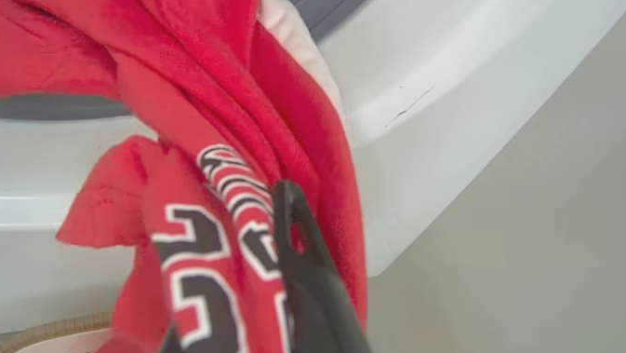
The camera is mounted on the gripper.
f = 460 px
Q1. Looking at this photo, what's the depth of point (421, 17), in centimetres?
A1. 24.4

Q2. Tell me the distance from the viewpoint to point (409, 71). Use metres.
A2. 0.272

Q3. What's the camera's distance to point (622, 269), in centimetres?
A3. 69.8

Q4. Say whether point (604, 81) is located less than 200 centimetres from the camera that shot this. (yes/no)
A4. yes

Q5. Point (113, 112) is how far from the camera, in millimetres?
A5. 241

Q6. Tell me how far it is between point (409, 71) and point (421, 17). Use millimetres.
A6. 36

